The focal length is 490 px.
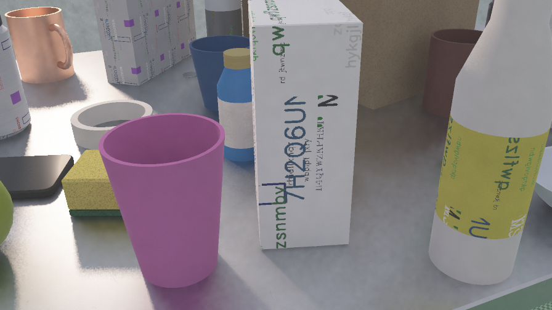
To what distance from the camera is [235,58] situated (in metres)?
0.475

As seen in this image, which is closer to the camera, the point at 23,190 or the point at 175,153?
the point at 175,153

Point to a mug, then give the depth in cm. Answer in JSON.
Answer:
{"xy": [40, 44], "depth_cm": 72.5}

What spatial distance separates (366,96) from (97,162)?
35.1 centimetres

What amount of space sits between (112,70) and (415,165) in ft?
1.539

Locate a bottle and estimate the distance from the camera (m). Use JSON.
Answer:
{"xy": [236, 105], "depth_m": 0.488}

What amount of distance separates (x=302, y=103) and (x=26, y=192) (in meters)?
0.286

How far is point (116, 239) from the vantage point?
401 millimetres

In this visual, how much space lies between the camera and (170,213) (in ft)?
1.022

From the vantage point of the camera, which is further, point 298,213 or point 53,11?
point 53,11

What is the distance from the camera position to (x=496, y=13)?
0.942ft

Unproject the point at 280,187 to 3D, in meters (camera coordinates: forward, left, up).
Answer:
(0.361, -0.003, -0.024)

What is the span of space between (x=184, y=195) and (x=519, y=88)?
0.683 ft

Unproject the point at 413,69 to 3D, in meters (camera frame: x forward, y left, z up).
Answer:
(0.655, -0.182, 0.114)

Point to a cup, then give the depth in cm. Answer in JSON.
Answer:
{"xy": [169, 193], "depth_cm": 30.3}

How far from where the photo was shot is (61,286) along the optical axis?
0.353 m

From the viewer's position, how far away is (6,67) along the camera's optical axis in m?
0.553

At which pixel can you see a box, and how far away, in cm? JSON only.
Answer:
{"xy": [304, 119], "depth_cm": 33.7}

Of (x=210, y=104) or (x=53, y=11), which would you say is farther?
(x=53, y=11)

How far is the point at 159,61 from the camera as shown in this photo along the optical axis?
0.777 m

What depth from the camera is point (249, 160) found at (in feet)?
1.697
